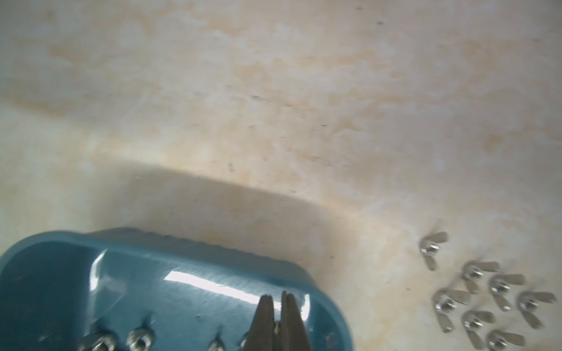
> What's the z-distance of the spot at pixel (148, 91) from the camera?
Its depth is about 18.3 cm.
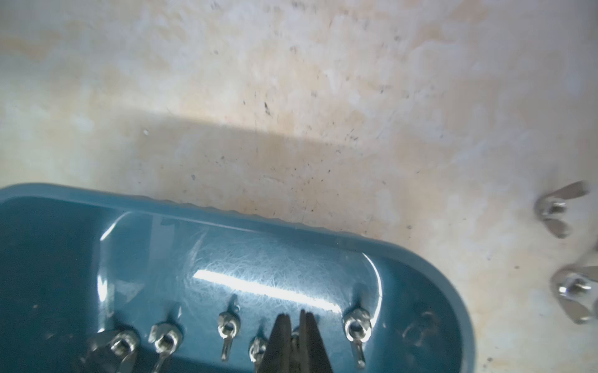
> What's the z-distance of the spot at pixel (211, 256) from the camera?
Its depth is about 15.5 cm.
